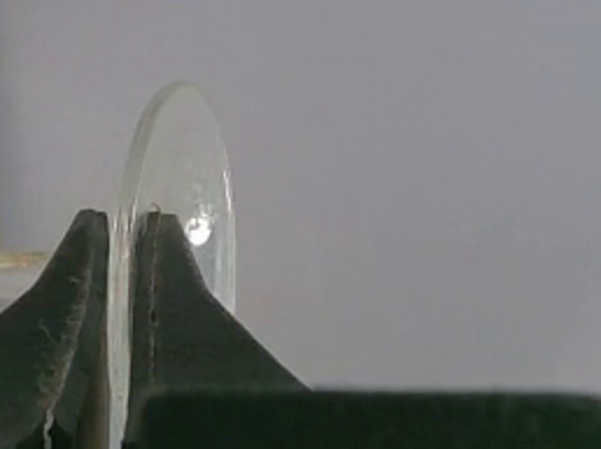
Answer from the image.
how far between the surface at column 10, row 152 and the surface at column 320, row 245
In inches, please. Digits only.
13.5
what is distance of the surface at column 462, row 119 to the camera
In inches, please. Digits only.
33.3
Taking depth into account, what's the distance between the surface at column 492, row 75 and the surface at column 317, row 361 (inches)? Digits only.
12.0
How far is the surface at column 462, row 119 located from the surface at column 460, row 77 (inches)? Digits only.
1.5
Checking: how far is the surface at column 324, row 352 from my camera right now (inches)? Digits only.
34.4
